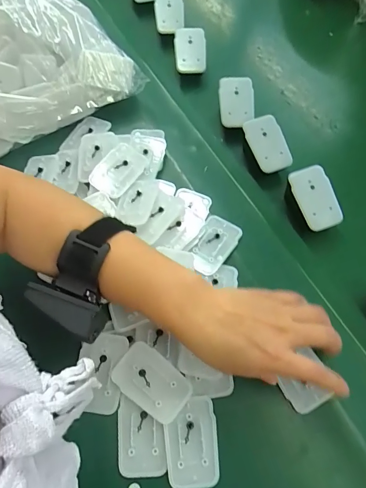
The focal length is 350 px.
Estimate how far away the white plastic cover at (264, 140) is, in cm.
42.1
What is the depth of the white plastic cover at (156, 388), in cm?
32.4
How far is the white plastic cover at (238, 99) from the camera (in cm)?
45.5
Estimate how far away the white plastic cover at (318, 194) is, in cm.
38.7
